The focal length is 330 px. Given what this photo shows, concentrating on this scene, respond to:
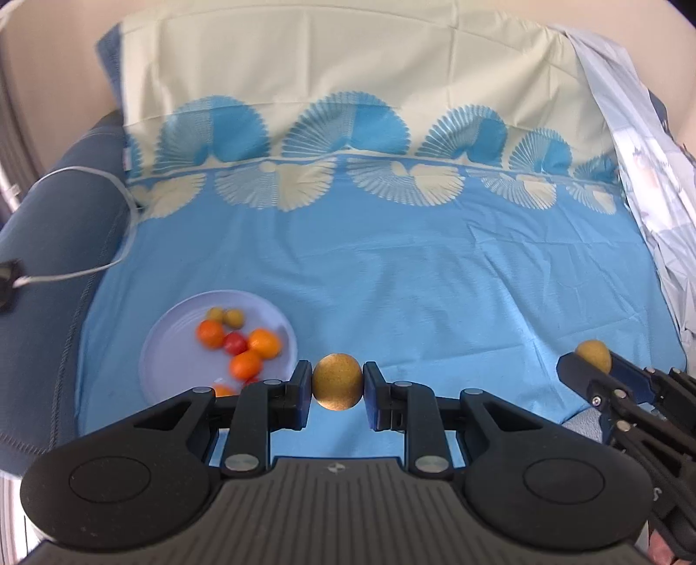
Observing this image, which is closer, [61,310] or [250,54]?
[61,310]

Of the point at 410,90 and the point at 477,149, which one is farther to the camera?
the point at 477,149

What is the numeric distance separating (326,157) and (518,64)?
548 millimetres

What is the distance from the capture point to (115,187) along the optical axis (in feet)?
1.62

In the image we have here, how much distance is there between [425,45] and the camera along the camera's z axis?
0.53 metres

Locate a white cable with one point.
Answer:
[119, 184]

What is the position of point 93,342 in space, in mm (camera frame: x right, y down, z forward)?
(-364, 77, 374)

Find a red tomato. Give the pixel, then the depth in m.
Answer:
[235,343], 0.374 m

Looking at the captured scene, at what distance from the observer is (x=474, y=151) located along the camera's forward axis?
680 mm

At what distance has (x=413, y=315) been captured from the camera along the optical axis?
1.460 ft

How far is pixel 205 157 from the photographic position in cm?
61.8

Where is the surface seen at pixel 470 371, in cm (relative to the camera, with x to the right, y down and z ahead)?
(17.0, 10.6, 38.7)

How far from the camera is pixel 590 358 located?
0.485ft

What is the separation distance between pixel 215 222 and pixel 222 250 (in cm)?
8.3

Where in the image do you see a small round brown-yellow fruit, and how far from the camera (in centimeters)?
(337,381), 12.7 centimeters

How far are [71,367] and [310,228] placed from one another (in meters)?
0.45

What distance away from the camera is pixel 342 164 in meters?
0.63

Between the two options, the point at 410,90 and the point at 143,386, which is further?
the point at 410,90

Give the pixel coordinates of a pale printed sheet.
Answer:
(644, 183)

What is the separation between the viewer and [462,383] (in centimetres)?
37.7

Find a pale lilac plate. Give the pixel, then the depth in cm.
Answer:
[174,343], 38.0 cm

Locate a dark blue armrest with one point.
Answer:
(54, 333)

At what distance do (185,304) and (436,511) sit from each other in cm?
42.6
